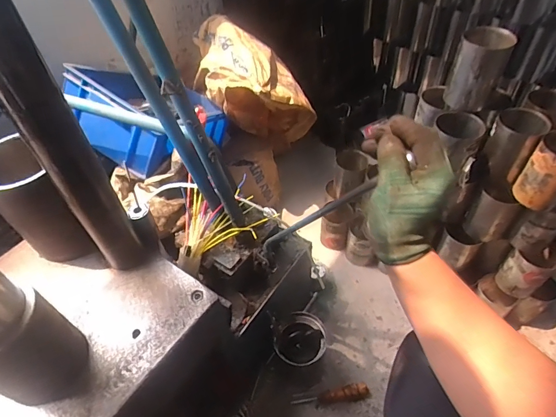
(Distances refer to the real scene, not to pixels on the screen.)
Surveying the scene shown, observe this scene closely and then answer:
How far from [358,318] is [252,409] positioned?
0.355 meters

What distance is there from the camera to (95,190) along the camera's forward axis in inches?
21.01

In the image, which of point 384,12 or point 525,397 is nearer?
point 525,397

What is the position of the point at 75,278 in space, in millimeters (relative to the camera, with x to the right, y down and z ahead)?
(-341, 117, 642)

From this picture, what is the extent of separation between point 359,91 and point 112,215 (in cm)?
128.0

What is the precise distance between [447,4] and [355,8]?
0.327m

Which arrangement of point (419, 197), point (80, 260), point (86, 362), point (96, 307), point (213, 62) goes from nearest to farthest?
point (419, 197), point (86, 362), point (96, 307), point (80, 260), point (213, 62)

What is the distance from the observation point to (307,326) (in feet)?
2.861

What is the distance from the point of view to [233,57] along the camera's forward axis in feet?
3.433

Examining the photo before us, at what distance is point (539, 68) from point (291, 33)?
0.836 m

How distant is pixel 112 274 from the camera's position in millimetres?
646

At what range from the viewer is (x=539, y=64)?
121.0 cm

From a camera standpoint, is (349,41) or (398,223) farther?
(349,41)

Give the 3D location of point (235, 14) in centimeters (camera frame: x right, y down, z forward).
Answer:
(-16.3, -75.1, 146.9)

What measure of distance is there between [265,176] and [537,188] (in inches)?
29.04

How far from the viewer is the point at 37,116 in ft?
1.429

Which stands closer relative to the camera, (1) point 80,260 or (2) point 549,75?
(1) point 80,260

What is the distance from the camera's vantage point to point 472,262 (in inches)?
36.58

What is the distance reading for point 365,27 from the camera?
4.829 ft

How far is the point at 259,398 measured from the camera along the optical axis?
0.880 m

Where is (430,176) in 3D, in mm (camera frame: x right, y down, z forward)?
(144, -30, 357)

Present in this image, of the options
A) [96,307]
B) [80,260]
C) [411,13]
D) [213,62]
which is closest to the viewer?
[96,307]

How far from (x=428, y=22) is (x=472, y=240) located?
826 millimetres
